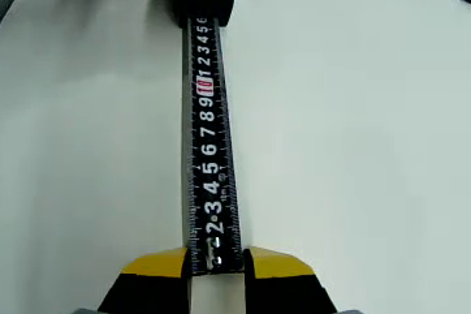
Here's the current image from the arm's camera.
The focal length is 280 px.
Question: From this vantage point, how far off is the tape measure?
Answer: Estimated at 0.114 m.

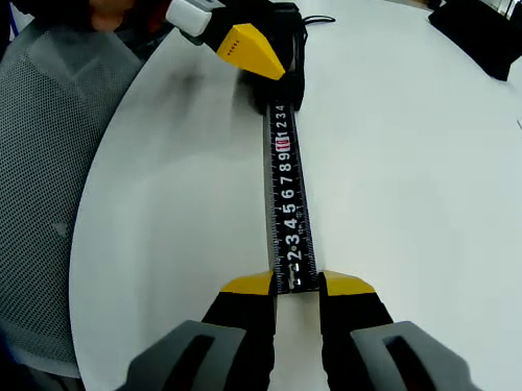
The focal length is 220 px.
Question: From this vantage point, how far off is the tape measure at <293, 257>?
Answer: Estimated at 0.118 m.

